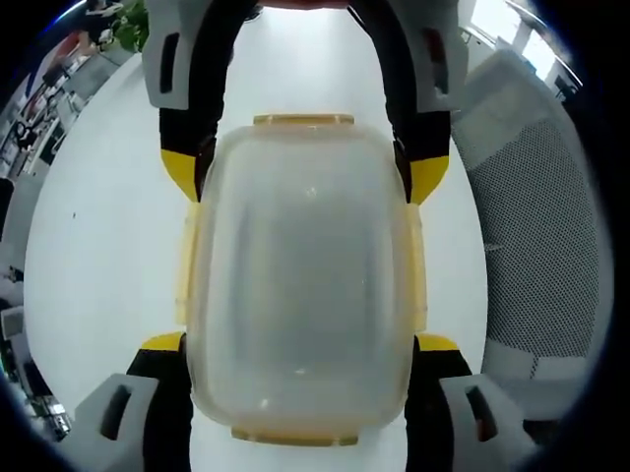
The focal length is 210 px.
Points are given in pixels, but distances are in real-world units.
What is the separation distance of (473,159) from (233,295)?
329 millimetres

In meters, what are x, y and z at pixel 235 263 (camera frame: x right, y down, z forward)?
(-0.049, 0.017, 0.133)

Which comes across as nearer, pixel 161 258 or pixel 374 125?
pixel 161 258

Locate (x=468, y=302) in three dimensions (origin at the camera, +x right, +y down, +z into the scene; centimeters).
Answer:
(15.0, 6.1, 14.7)

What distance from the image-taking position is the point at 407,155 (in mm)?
82

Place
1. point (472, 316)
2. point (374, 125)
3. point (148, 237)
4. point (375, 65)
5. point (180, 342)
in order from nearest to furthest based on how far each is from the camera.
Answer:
point (180, 342), point (472, 316), point (148, 237), point (374, 125), point (375, 65)

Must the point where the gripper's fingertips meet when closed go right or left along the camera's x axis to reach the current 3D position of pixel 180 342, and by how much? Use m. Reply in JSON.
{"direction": "left", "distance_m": 0.060}

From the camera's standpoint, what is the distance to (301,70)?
24.2 centimetres

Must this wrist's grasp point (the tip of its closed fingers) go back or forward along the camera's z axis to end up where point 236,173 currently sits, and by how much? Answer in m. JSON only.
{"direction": "forward", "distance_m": 0.022}

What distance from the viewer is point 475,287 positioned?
0.150 metres

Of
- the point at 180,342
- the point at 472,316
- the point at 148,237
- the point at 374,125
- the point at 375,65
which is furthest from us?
the point at 375,65

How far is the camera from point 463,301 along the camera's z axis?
14.7 cm

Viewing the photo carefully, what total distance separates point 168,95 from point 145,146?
0.818 ft

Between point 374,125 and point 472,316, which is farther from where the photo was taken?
point 374,125

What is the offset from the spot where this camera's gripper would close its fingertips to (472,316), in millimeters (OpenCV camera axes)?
(158, 24, 18)

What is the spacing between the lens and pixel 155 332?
145 mm

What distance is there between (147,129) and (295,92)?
0.241 meters

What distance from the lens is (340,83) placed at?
23.0 centimetres

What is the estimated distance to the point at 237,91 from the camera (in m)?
0.229

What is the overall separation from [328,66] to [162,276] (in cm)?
36.1

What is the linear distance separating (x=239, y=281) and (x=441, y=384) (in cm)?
12.8

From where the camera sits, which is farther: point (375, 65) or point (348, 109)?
point (375, 65)

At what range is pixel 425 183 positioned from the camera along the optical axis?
0.092 m

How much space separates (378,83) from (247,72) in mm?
205

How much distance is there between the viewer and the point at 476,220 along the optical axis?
170mm

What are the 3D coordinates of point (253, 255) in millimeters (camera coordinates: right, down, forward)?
(-37, 12, 136)

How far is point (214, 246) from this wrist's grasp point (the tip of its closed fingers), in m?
0.077
